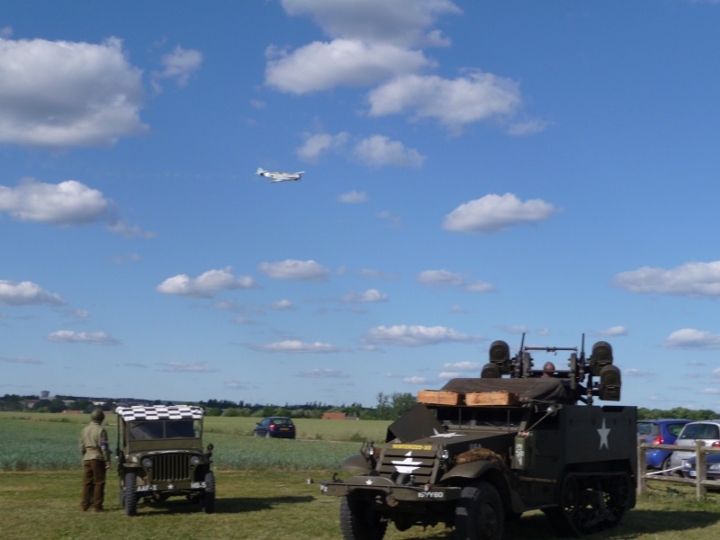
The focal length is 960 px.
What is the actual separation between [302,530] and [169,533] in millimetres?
1961

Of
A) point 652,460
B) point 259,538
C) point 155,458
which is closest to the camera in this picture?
point 259,538

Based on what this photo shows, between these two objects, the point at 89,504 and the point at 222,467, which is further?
the point at 222,467

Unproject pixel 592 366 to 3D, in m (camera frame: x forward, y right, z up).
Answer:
(15.54, 3.77, -1.57)

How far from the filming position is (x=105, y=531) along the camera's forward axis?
14.3 meters

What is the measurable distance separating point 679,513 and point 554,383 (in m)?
4.71

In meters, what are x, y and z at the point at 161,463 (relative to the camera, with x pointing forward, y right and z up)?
(16.41, -3.40, -3.32)

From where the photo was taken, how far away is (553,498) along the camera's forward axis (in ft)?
44.7

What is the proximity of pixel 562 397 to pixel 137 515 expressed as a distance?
24.5 feet

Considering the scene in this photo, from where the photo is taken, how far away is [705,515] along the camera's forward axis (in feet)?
54.1

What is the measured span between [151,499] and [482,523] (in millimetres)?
8689

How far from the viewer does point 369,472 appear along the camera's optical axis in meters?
12.6

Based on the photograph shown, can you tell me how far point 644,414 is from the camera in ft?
182

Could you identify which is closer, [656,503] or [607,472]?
[607,472]

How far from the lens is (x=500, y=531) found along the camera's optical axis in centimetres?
1224

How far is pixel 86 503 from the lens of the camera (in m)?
16.6

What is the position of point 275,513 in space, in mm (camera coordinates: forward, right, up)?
(16406, -1440, -4166)

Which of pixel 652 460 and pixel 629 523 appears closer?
pixel 629 523

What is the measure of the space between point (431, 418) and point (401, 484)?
6.37ft

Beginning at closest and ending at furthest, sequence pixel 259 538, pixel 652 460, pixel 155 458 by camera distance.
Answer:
1. pixel 259 538
2. pixel 155 458
3. pixel 652 460

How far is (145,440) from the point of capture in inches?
659

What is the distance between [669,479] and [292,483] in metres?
8.30

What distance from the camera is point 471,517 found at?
11562 millimetres
